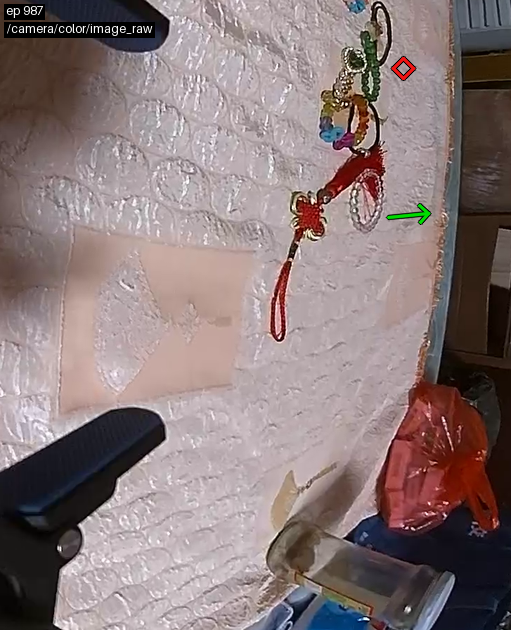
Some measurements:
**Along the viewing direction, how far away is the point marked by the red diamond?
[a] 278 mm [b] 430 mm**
b

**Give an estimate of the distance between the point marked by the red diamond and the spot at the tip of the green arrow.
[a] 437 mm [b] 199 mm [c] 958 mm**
b

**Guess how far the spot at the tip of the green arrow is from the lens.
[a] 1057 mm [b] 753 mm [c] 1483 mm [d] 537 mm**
d

